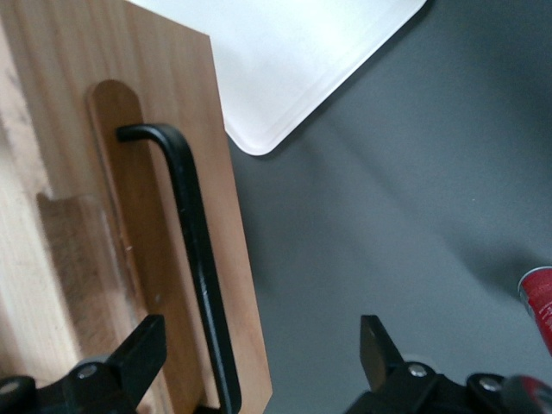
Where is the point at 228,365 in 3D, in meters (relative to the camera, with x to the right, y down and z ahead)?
(-0.026, 0.080, 0.168)

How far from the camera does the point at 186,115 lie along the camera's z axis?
202mm

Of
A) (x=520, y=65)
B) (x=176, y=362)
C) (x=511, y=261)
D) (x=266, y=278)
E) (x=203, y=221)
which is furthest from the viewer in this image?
(x=266, y=278)

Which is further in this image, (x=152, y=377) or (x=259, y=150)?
(x=259, y=150)

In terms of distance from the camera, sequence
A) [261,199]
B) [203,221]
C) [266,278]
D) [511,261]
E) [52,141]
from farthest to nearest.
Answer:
[266,278]
[261,199]
[511,261]
[203,221]
[52,141]

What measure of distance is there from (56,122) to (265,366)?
0.244 m

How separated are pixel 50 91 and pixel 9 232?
0.776ft

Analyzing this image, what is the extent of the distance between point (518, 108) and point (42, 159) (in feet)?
1.209

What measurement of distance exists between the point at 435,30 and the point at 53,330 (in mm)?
459

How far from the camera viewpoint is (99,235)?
14.6 centimetres

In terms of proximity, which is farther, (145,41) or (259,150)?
(259,150)

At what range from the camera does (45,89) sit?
12.3 cm

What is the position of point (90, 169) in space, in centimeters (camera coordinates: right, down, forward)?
(-7.9, -1.6, 13.8)

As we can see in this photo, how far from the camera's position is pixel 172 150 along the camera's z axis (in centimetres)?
13.9

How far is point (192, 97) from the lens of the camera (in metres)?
0.209

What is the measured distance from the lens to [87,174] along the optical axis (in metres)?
0.136

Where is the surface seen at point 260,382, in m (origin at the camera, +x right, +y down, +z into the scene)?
(-0.017, 0.146, 0.274)

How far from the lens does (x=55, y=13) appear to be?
0.129 m

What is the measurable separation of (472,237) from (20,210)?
432 mm

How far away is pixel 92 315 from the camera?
0.144 metres

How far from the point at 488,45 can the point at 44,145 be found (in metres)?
0.356

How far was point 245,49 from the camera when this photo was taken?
383 millimetres

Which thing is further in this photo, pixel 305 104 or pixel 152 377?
pixel 305 104
